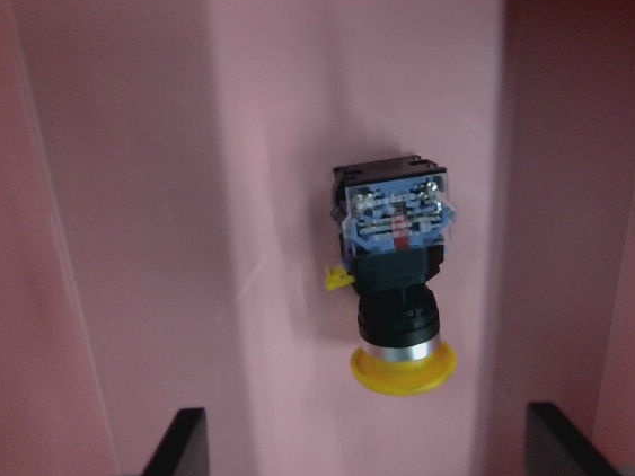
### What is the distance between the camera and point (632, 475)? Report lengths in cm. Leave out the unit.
22.5

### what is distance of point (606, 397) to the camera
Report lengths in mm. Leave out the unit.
238

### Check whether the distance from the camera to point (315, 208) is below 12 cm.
Nope.

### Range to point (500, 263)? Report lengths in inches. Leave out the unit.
8.2

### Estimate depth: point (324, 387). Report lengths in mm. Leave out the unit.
218

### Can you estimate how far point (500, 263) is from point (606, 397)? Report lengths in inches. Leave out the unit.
3.6

